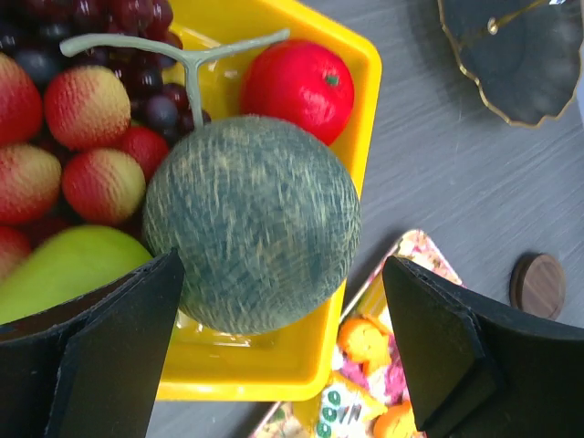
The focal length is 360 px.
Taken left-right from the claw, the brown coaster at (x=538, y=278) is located 11.5 in right.
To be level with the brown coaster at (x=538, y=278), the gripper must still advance 5.1 in.
